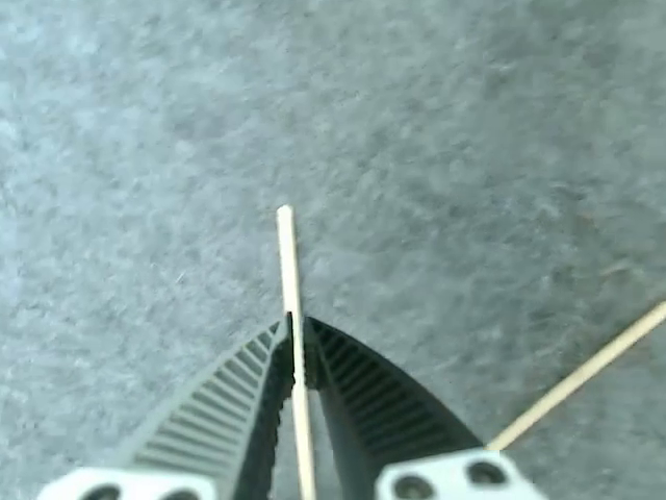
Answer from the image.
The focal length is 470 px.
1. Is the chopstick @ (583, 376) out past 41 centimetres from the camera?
no
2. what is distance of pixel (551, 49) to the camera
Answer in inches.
7.1 inches
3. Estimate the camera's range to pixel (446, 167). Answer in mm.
187 millimetres
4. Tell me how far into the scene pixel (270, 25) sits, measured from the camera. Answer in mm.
173 millimetres
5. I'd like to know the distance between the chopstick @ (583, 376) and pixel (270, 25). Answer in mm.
195 millimetres
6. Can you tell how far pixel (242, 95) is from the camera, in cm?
17.7 centimetres
